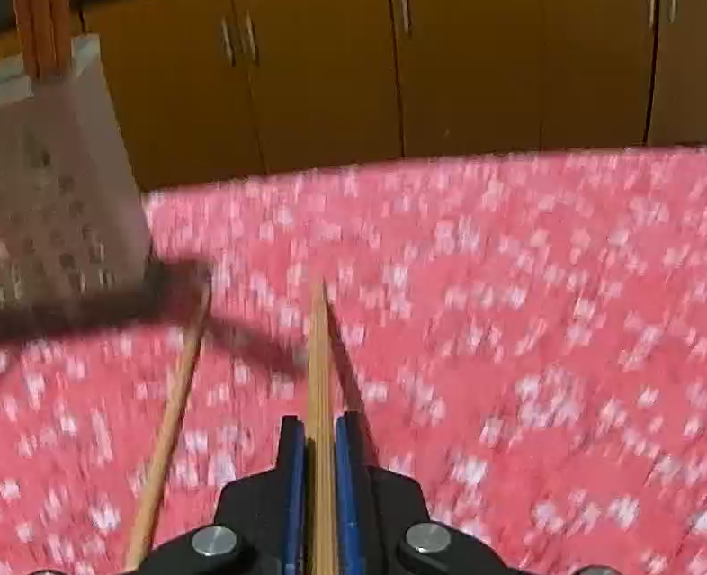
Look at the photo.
- camera-to-spot at pixel <12, 345> distance: 29 centimetres
- depth reading for the spot at pixel <668, 139>: 158 centimetres
- the spot at pixel <124, 111> to the spot at pixel <12, 447> straight line: 130 centimetres
- depth at the spot at pixel <326, 184>: 40 centimetres
- Euclidean the spot at pixel <668, 139>–the spot at pixel <326, 184>: 164 centimetres
